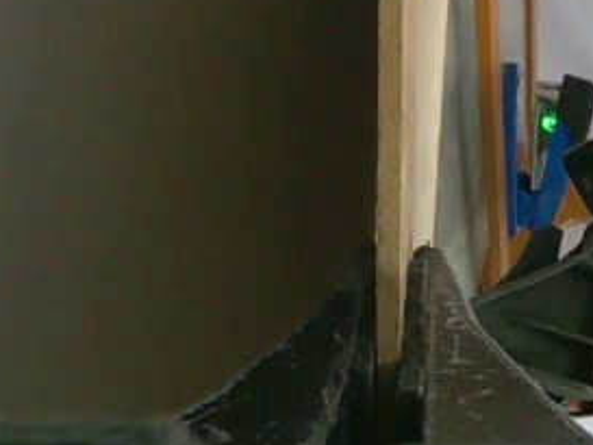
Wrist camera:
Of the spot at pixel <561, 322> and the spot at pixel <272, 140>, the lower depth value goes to the spot at pixel <272, 140>.
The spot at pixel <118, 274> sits 8 inches from the camera.
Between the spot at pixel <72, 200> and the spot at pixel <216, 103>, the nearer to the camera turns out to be the spot at pixel <72, 200>.
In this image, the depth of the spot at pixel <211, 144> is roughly 9 inches.
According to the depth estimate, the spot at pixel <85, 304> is 8 inches from the camera.
